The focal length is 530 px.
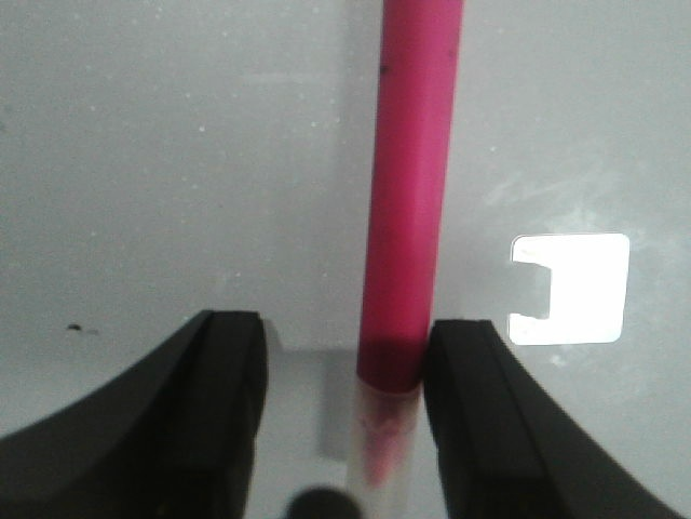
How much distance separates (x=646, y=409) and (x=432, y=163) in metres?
0.089

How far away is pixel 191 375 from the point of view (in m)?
0.093

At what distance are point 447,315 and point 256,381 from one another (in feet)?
0.157

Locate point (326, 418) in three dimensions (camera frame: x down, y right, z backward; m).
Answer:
(0.046, -0.005, -0.133)

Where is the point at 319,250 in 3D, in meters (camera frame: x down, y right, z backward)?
(0.003, -0.006, -0.121)

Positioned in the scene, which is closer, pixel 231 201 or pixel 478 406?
pixel 478 406

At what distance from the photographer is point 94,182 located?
115 millimetres

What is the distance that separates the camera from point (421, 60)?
95 millimetres

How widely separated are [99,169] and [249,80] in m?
0.038

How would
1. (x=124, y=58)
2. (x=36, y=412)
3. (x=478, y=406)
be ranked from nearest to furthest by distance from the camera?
1. (x=478, y=406)
2. (x=124, y=58)
3. (x=36, y=412)

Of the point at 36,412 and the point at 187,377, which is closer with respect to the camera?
the point at 187,377

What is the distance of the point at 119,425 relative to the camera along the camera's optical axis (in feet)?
0.241

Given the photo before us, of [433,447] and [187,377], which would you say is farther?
[433,447]

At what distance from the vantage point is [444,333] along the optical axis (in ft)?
0.349

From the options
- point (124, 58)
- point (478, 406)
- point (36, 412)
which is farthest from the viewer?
point (36, 412)

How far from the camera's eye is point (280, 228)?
0.119 metres

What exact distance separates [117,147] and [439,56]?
69 mm

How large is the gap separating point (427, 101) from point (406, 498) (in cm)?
9.7

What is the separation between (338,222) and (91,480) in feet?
0.230

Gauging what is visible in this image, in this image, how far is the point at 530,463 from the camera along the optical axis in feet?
0.247

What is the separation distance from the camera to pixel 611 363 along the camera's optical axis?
0.131m

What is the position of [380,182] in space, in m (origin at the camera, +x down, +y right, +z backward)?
(-0.010, 0.007, -0.104)

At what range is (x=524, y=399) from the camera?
3.43 inches
